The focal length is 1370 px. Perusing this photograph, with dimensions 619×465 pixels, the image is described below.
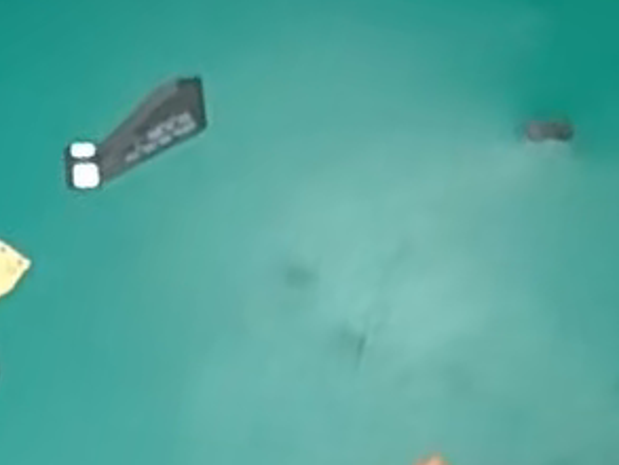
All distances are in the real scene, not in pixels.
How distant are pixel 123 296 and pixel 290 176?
0.047m

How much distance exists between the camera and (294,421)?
310mm

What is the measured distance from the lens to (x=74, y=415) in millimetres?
314

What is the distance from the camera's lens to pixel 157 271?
12.67 inches

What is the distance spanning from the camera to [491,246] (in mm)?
316

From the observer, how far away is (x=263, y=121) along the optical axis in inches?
12.93

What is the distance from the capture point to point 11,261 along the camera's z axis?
1.069 feet

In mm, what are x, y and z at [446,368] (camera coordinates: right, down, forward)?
(31, 31, 309)

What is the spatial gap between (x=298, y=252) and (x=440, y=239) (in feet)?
0.108

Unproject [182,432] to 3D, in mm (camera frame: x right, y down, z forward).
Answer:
(-28, 45, 311)

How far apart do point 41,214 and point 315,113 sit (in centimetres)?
6.8

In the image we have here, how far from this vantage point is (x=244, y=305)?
318mm

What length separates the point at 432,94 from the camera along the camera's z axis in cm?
32.6

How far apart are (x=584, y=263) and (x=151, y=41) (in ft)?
0.381

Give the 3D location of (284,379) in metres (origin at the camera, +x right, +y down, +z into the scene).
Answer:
(-0.006, 0.033, 0.313)

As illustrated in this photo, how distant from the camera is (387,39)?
33.0 centimetres

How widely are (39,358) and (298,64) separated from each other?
91 mm
